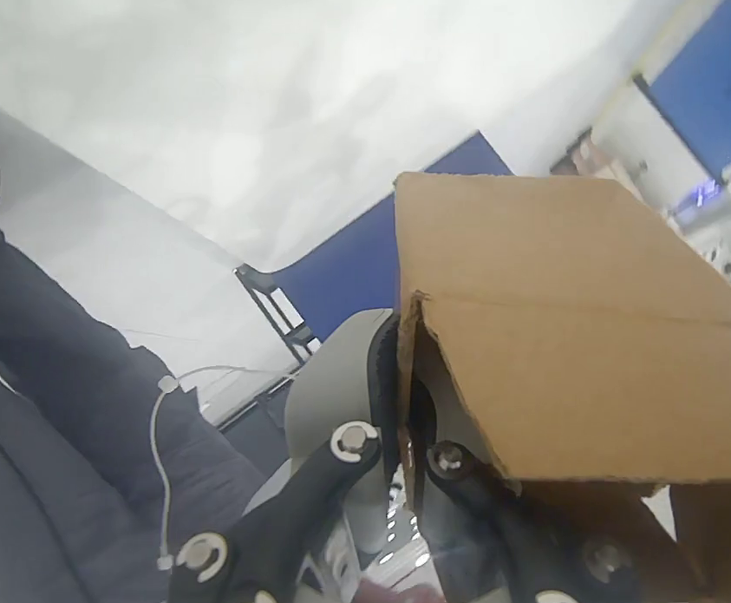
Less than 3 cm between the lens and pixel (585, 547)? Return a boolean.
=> False
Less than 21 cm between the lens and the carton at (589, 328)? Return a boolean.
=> True
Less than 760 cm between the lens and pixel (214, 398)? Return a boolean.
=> True
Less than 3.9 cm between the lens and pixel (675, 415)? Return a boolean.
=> False
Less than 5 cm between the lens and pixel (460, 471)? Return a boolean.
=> False
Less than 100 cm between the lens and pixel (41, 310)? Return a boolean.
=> True
